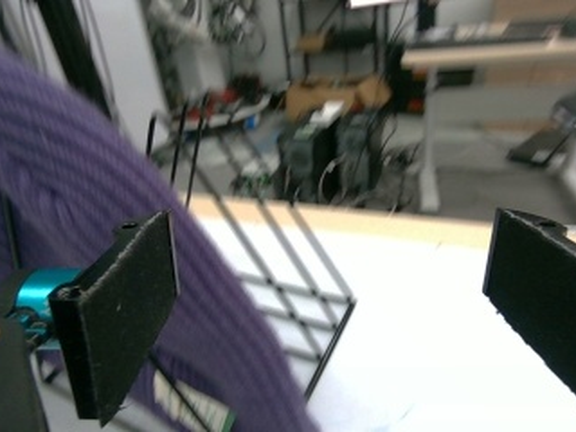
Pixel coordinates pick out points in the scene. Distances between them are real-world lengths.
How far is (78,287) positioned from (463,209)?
5.665ft

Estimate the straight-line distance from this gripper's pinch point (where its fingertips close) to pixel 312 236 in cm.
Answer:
31.7

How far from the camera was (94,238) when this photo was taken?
123 millimetres

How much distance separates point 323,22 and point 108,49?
1.811m

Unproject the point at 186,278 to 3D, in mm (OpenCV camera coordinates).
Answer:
(-37, 22, 141)

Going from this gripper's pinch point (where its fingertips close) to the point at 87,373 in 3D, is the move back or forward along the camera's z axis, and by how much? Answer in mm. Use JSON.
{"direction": "back", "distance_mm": 47}

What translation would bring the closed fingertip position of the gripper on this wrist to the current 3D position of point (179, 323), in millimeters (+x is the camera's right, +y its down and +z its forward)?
(-52, 35, 40)

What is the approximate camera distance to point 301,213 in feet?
1.644

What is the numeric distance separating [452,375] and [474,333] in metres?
0.043

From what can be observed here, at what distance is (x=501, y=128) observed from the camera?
92.19 inches

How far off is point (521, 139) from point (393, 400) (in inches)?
92.42

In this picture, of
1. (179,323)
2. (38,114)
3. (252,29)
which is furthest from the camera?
(252,29)

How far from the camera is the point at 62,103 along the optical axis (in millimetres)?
124

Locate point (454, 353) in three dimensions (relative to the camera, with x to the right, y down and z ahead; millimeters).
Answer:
(118, 97, 275)

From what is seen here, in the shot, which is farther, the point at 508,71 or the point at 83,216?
the point at 508,71

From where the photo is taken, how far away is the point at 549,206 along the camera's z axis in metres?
1.554

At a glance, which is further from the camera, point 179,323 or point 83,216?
point 179,323

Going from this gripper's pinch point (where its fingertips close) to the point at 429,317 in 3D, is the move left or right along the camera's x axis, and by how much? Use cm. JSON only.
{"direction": "right", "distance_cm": 10.1}

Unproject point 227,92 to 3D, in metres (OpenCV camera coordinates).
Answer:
(-0.453, -0.928, 2.943)

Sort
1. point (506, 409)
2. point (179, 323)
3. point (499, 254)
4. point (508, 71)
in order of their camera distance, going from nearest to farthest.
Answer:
point (499, 254) → point (179, 323) → point (506, 409) → point (508, 71)

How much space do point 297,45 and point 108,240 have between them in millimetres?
3139

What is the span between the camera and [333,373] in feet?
0.895

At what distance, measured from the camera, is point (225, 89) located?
10.145 feet

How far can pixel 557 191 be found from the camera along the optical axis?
5.396ft

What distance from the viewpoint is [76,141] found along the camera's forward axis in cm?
12.5

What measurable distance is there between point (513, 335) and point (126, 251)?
0.295 m

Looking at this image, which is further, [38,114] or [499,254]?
[38,114]
